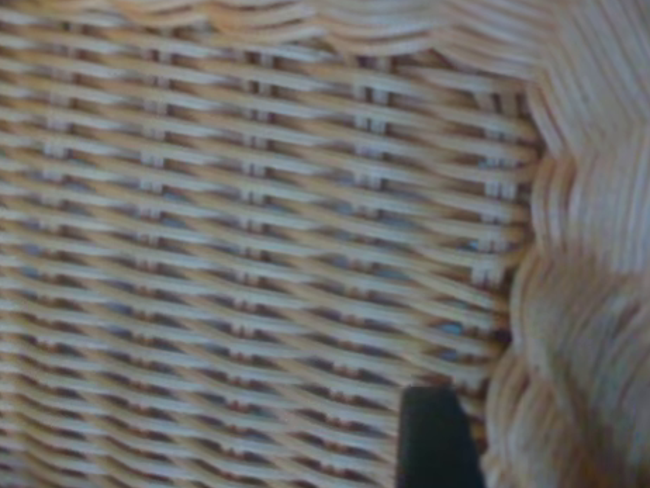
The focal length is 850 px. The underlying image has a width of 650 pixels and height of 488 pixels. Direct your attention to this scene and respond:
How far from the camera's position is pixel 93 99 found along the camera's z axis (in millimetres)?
193

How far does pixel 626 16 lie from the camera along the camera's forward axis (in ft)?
0.48

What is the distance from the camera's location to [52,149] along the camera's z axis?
7.87 inches

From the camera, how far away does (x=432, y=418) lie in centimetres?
11.4

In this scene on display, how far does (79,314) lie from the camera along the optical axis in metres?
0.21

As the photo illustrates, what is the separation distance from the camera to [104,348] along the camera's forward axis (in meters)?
0.21

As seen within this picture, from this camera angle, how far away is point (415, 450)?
0.343 ft

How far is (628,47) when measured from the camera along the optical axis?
150 millimetres

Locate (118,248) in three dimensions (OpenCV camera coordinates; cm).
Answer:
(-4.9, 0.1, 20.0)

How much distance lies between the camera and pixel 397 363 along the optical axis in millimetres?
181
